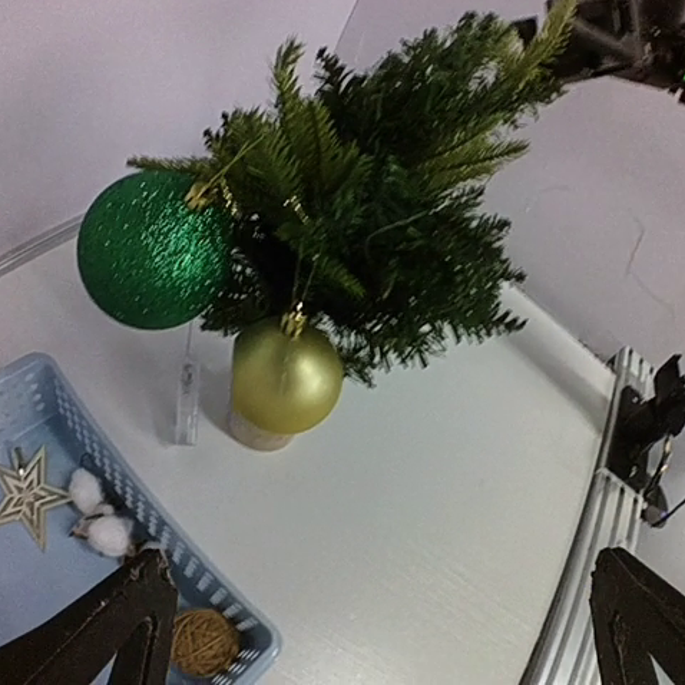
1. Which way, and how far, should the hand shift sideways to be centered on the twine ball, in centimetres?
13.2 to the left
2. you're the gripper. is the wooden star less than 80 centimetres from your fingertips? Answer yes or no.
yes
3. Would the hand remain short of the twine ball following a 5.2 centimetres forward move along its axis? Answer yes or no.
yes
